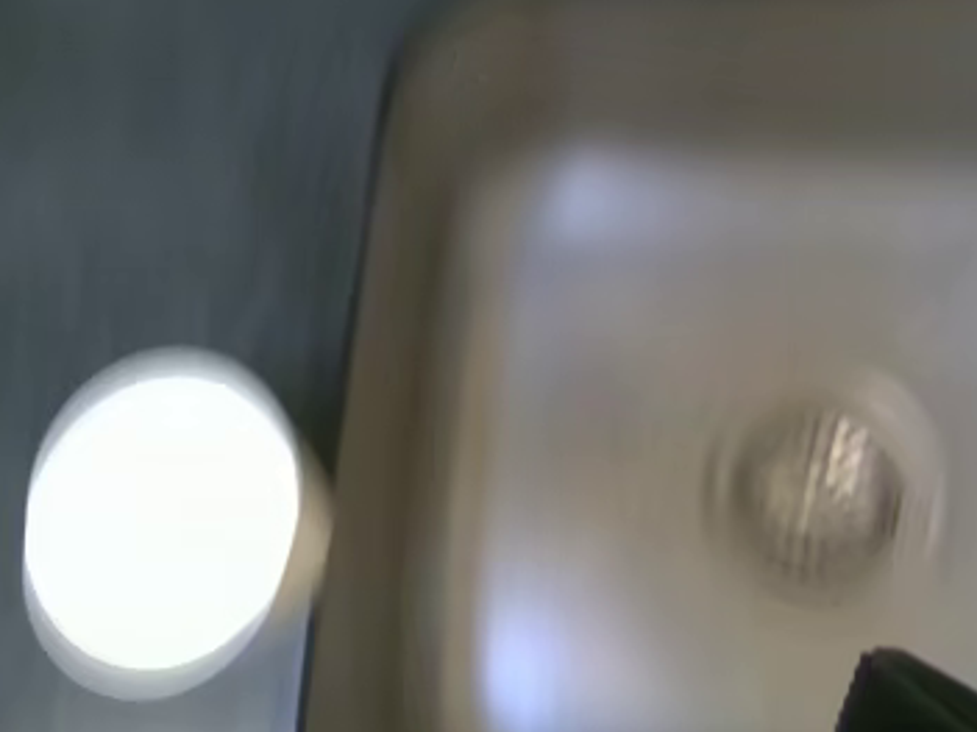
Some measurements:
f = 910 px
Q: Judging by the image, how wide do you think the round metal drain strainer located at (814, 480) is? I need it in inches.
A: 2.4
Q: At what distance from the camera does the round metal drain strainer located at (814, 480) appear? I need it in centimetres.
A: 33.8
